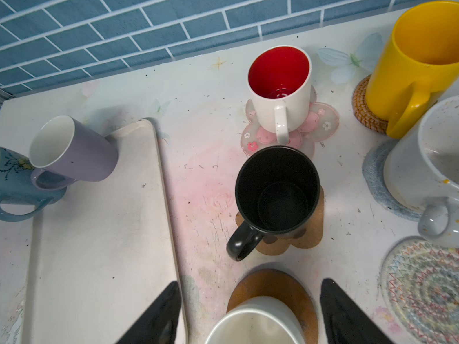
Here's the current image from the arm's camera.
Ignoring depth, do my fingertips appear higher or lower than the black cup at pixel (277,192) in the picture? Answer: lower
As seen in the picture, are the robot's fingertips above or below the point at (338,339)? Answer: above
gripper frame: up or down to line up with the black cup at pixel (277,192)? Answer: down
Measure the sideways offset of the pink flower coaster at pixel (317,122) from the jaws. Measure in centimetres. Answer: right: 11.1 cm
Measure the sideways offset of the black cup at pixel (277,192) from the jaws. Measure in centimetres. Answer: right: 4.3 cm
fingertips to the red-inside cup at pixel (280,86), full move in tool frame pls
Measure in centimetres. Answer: right: 5.2 cm, up: 6.8 cm, forward: 27.9 cm
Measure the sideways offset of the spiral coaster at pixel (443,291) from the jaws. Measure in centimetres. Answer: right: 21.2 cm
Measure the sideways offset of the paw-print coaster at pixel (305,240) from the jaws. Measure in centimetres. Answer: right: 7.7 cm
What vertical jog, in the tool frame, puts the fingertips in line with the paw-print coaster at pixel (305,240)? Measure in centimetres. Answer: down: 9.8 cm
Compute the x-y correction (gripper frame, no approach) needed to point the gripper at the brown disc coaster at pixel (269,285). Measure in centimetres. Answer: right: 2.8 cm, down: 13.7 cm
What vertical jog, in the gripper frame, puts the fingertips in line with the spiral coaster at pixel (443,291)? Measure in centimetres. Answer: down: 10.8 cm
